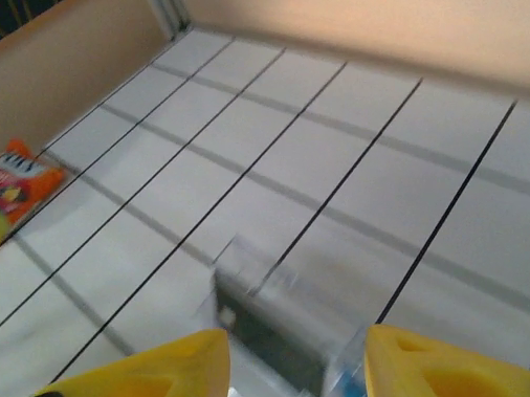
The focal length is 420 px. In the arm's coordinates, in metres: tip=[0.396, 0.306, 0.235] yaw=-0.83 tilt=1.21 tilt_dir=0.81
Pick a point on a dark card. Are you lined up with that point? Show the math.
Dark card: pixel (277, 334)
Spot straight below the gripper: below the image
Gap right in the image ≈ -0.034 m
Gap up in the image ≈ 0.061 m
Image right, in the arm's axes = (cos(yaw), sin(yaw)) = (cos(-0.83), sin(-0.83)) = (0.675, -0.738)
Image up, in the arm's axes = (-sin(yaw), cos(yaw)) = (0.738, 0.675)
Move = gap right × image right + gap up × image up = -0.034 × (0.675, -0.738) + 0.061 × (0.738, 0.675) = (0.022, 0.066) m
New position = tip + move = (0.396, 0.306) + (0.022, 0.066) = (0.418, 0.372) m
Distance to move = √(0.022² + 0.066²) = 0.070 m
Lined up (within 0.02 m)? 0.070 ≥ 0.02, so no
